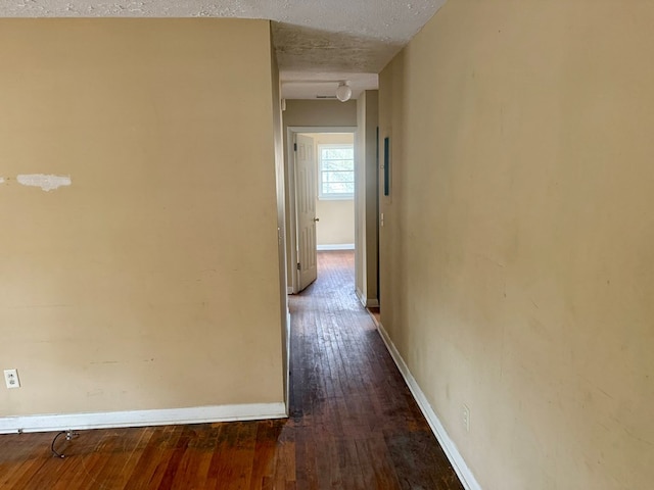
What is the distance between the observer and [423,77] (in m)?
2.49

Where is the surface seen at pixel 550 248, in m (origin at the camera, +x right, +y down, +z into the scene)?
(0.67, 0.01, 1.29)

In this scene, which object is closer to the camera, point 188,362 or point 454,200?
point 454,200

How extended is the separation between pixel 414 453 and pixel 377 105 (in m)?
3.47

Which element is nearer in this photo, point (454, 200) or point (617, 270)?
point (617, 270)

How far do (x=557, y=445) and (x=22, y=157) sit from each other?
2791 millimetres

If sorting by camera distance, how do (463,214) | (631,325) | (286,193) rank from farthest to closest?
(286,193), (463,214), (631,325)

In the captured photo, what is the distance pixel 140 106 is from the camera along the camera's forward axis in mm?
2348

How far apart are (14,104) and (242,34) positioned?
4.18ft

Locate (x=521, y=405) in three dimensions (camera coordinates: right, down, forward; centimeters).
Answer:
(68, 56, 149)

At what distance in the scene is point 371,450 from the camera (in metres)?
2.29

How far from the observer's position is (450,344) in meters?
2.19

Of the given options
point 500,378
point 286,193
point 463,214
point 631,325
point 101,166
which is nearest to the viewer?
point 631,325

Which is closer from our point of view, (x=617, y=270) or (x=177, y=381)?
(x=617, y=270)

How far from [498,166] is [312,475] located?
167 cm

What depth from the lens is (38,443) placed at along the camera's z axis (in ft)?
7.88

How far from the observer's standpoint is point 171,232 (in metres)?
2.46

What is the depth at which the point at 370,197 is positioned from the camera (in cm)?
471

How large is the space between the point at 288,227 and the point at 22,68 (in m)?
3.30

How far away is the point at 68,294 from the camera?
2457 millimetres

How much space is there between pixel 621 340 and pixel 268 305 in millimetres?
1871

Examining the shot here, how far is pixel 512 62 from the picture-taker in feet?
4.87

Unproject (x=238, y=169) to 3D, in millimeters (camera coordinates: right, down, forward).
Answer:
(-501, -426, 2432)
